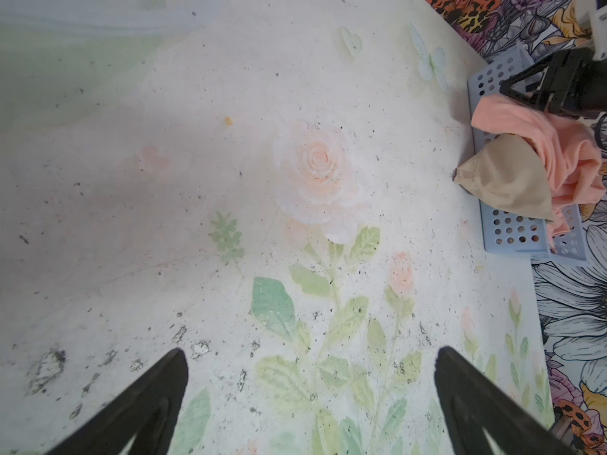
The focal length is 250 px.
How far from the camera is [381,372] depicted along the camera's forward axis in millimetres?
252

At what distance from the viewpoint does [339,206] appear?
0.25 meters

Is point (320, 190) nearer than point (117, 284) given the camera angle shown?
No

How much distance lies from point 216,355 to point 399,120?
0.32 m

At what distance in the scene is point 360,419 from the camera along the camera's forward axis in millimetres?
230

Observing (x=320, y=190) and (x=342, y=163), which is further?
(x=342, y=163)

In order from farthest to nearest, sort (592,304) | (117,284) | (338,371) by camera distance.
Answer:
(592,304) → (338,371) → (117,284)

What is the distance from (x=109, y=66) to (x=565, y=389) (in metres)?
0.90

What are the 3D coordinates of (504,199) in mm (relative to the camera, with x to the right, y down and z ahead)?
(291, -38, 356)

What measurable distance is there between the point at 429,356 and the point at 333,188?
0.715 ft

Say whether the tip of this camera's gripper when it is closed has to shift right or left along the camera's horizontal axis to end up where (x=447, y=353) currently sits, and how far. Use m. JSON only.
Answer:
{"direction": "right", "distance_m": 0.047}

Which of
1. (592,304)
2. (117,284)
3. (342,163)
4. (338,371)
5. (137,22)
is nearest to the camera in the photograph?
(117,284)

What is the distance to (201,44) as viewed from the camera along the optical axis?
192 mm

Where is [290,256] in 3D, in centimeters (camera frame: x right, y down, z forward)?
(-1.1, 2.2, 21.0)

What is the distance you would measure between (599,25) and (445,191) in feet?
0.83

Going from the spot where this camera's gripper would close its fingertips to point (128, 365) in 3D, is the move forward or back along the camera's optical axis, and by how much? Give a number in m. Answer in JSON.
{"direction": "forward", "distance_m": 0.050}

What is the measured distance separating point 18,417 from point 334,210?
22.1cm

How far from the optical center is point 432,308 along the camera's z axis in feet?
1.02

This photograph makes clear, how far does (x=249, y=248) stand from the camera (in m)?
0.19

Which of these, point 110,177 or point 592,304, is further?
point 592,304

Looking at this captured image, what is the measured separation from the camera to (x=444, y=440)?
0.29 m

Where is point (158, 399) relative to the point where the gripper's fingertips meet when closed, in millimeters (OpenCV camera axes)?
(-47, 1, -14)

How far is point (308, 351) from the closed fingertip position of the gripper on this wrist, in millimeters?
122

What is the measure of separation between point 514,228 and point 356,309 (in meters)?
0.31

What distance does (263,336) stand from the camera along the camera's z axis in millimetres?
190

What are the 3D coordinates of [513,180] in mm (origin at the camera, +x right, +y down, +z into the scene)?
(298, -63, 349)

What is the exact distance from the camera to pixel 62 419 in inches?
5.13
